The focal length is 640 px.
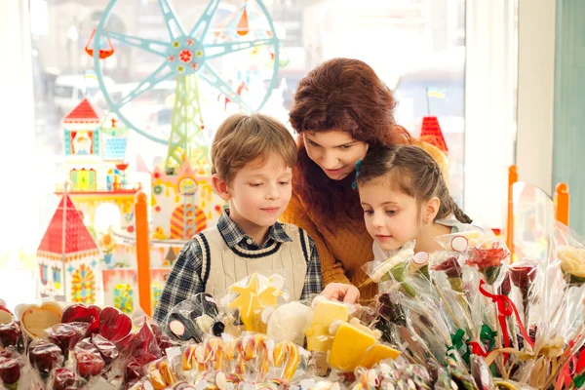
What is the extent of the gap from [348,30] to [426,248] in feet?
7.21

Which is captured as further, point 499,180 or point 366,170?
point 499,180

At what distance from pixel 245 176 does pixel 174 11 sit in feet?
6.47

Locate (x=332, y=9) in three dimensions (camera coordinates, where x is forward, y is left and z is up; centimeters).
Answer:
(352, -22, 102)

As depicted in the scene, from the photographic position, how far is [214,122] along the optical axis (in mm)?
3311

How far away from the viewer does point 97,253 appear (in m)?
2.81

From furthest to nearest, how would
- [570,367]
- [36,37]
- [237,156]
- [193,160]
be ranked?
[36,37], [193,160], [237,156], [570,367]

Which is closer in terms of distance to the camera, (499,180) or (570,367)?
(570,367)

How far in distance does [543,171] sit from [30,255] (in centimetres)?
279

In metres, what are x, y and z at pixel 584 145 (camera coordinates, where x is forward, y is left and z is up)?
(3.11, -1.42, 0.24)

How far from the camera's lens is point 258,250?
1.59m

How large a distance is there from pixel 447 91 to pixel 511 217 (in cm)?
100

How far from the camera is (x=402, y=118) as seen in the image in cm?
355

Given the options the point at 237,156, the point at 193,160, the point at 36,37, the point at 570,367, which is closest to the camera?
the point at 570,367

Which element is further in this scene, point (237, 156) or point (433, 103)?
point (433, 103)

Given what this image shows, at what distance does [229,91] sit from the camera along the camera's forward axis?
3.09m

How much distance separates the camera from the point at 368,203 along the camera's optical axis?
5.04 feet

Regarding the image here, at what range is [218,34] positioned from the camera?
3.32 metres

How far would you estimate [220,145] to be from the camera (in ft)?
5.01

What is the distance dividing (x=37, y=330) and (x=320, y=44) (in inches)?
110

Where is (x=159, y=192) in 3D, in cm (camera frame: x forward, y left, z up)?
(279, 58, 1)

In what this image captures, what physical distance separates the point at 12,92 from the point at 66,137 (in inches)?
24.3

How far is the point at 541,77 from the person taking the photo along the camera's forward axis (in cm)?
341
